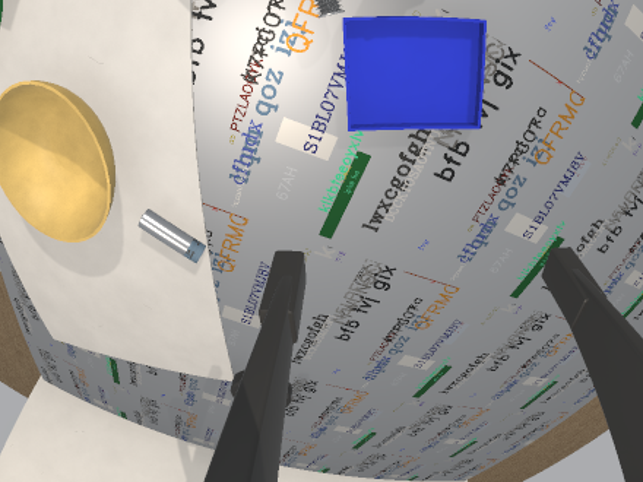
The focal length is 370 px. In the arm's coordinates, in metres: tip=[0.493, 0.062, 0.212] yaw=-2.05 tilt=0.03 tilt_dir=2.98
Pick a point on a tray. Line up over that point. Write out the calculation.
Tray: at (414, 72)
Spot straight below the gripper: (386, 116)
Gap right in the picture ≈ 0.020 m
Gap up in the picture ≈ 0.036 m
Picture right, in the arm's axes = (cos(yaw), sin(yaw)) = (cos(-2.05), sin(-2.05)) = (-0.461, -0.887)
Picture up, in the arm's axes = (-sin(yaw), cos(yaw)) = (0.887, -0.461)
Move = gap right * picture right + gap up * picture up = 0.020 * (-0.461, -0.887) + 0.036 * (0.887, -0.461) = (0.023, -0.034) m
Target = tip + move = (0.493, 0.062) + (0.023, -0.034) = (0.516, 0.028) m
Distance to move = sqrt(0.023^2 + (-0.034)^2) = 0.041 m
Lined up before the move (within 0.02 m)? 0.041 >= 0.02, so no
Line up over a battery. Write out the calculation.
Battery: at (171, 235)
Spot straight below the gripper: (386, 116)
Gap right in the picture ≈ -0.199 m
Gap up in the picture ≈ -0.107 m
Picture right, in the arm's axes = (cos(yaw), sin(yaw)) = (cos(-2.05), sin(-2.05)) = (-0.461, -0.887)
Picture up, in the arm's axes = (-sin(yaw), cos(yaw)) = (0.887, -0.461)
Move = gap right * picture right + gap up * picture up = -0.199 * (-0.461, -0.887) + (-0.107) * (0.887, -0.461) = (-0.003, 0.226) m
Target = tip + move = (0.493, 0.062) + (-0.003, 0.226) = (0.490, 0.288) m
Distance to move = sqrt((-0.003)^2 + 0.226^2) = 0.226 m
Lined up before the move (within 0.02 m)? 0.226 >= 0.02, so no
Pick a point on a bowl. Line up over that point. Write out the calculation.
Bowl: at (53, 159)
Spot straight below the gripper: (386, 116)
Gap right in the picture ≈ -0.336 m
Gap up in the picture ≈ -0.026 m
Picture right, in the arm's axes = (cos(yaw), sin(yaw)) = (cos(-2.05), sin(-2.05)) = (-0.461, -0.887)
Picture up, in the arm's axes = (-sin(yaw), cos(yaw)) = (0.887, -0.461)
Move = gap right * picture right + gap up * picture up = -0.336 * (-0.461, -0.887) + (-0.026) * (0.887, -0.461) = (0.132, 0.310) m
Target = tip + move = (0.493, 0.062) + (0.132, 0.310) = (0.625, 0.372) m
Distance to move = sqrt(0.132^2 + 0.310^2) = 0.337 m
Lined up before the move (within 0.02 m)? 0.337 >= 0.02, so no
